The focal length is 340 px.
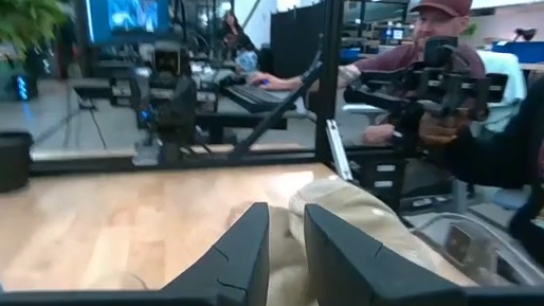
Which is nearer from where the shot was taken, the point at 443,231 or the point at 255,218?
the point at 255,218

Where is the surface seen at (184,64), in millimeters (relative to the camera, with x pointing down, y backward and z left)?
(-158, -600, 156)

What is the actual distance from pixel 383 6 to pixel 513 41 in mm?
1566

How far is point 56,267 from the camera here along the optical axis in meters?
0.42

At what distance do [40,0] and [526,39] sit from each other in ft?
12.48

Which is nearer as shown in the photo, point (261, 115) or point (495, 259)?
point (495, 259)

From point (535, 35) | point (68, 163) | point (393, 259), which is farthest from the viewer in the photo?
point (535, 35)

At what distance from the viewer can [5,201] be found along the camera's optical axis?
57.5cm

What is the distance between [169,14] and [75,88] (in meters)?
0.77

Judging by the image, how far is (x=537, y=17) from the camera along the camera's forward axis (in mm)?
3960

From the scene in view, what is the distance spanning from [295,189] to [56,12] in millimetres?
553

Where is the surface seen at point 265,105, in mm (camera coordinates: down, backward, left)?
(-150, -1089, 25)

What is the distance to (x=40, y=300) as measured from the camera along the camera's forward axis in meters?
0.03

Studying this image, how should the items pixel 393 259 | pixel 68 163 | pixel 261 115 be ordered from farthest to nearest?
pixel 261 115
pixel 68 163
pixel 393 259

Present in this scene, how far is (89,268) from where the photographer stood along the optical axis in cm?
42.0

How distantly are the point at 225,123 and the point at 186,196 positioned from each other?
1.676 feet

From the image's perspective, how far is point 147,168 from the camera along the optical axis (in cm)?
74.6

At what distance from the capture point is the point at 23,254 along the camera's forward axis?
436 mm

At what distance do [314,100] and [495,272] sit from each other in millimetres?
507

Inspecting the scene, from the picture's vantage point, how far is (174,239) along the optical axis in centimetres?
49.6

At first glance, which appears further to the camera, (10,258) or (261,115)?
(261,115)

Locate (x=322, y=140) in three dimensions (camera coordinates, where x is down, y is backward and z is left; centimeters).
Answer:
(-3.1, -84.5, -12.0)

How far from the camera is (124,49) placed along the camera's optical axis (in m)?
1.27
